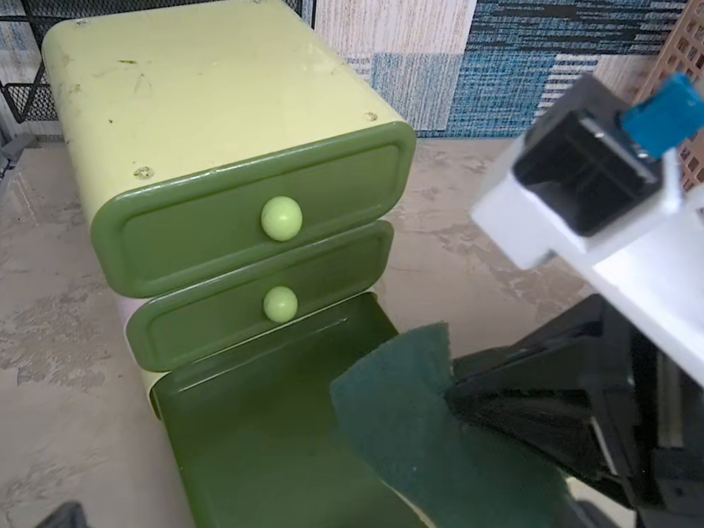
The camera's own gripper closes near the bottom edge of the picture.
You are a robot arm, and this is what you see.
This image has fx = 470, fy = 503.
<question>Looking at this frame, how far are the fingertips from the pale round knob near column 282, row 215 in cm?</question>
<answer>The gap is 20.1 cm.</answer>
<question>from the fingertips, is the green sponge near column 484, row 492 under 8 cm away
Yes or no?</question>
<answer>No</answer>
